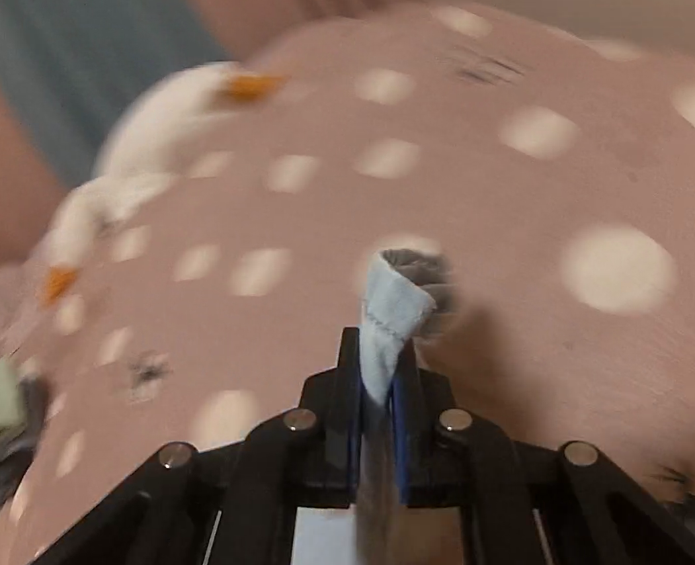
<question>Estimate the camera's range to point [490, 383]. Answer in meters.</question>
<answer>Measured from the camera, point [490, 383] is 0.237 meters away.</answer>
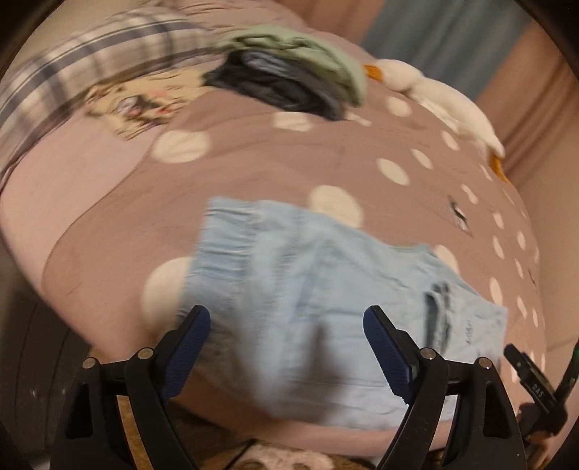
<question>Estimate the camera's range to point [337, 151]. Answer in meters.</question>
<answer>Measured from the camera, point [337, 151] is 0.323 meters away.</answer>
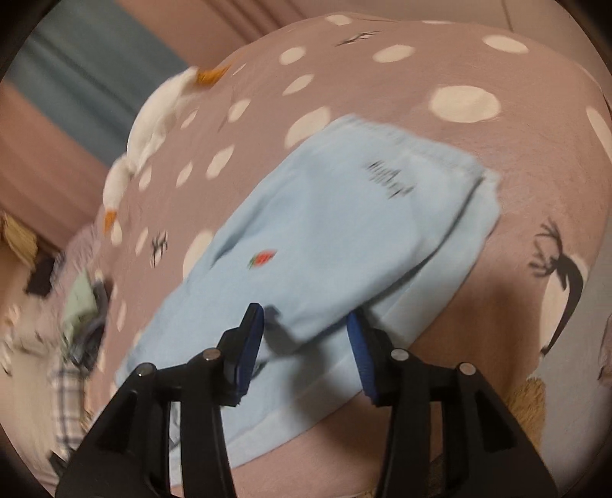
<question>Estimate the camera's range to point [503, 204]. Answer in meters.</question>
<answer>Measured from the camera, point [503, 204] is 0.108 meters away.</answer>
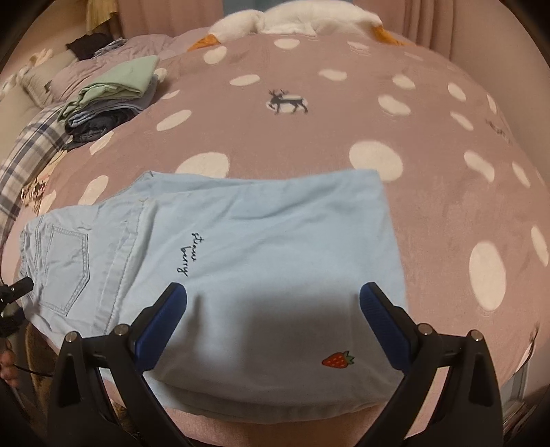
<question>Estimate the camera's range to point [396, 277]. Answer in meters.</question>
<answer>Measured from the camera, point [396, 277] is 0.137 meters away.</answer>
